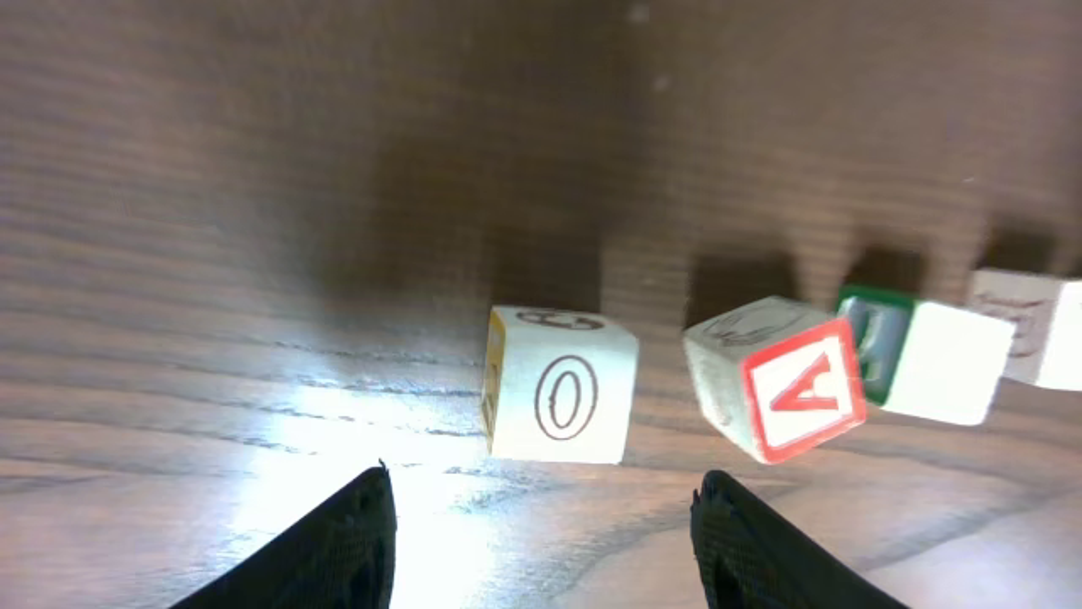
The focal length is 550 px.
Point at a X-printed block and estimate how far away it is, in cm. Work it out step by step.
Pixel: (934, 347)
Edge pixels: (903, 412), (929, 302)
Span in pixels = √((929 − 903)² + (412 − 302)²) = 113 px
True span ≈ 2.9 cm
Depth = focal length × true span ÷ span in pixels = 550 × 2.9 ÷ 113 = 14.1 cm
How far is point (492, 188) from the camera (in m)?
0.138
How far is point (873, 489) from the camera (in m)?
0.181
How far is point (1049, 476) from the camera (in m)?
0.197
